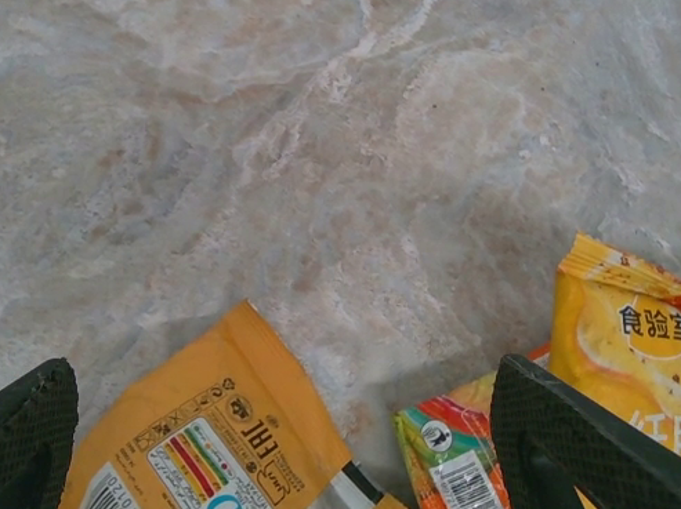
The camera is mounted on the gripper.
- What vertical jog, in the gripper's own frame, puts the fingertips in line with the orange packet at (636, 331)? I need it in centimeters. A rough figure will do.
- It's 5 centimetres down.
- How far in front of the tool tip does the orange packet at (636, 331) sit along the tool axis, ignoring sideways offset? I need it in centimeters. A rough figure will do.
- 7 centimetres more.
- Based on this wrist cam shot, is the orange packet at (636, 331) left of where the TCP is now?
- nope
